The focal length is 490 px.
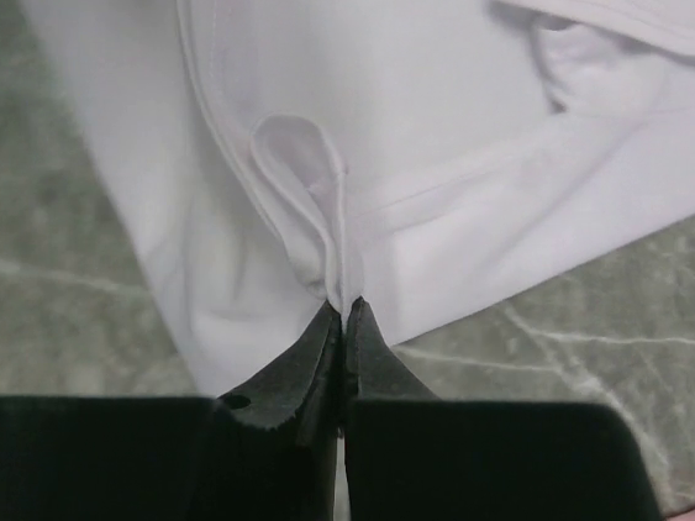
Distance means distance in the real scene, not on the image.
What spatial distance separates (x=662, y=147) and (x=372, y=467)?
295mm

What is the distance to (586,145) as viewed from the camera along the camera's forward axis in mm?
249

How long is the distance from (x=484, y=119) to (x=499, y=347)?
0.120 meters

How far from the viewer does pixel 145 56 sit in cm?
20.7

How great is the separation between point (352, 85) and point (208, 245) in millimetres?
100

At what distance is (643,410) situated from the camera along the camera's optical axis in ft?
0.919

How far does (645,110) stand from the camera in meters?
0.253

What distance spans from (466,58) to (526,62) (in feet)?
0.108

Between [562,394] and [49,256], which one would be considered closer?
[49,256]

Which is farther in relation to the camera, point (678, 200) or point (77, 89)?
point (678, 200)

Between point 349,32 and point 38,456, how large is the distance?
0.228 meters

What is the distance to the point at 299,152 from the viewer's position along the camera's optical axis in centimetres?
18.2

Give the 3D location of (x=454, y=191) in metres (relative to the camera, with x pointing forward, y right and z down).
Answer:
(0.240, 0.053, -0.034)

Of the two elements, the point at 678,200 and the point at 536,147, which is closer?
the point at 536,147

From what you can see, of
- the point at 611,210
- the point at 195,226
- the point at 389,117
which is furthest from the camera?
the point at 611,210

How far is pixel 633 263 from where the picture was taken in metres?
0.266

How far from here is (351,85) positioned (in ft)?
0.749

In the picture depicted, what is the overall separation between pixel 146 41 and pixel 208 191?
0.228 ft

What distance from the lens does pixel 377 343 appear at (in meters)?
0.107

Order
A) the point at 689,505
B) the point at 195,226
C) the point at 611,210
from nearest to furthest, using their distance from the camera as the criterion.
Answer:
the point at 195,226 < the point at 611,210 < the point at 689,505

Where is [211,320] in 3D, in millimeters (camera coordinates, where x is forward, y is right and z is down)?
(203, -56, 25)

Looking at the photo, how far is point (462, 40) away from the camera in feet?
0.769

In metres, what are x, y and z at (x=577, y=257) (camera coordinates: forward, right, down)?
(0.258, 0.125, -0.002)
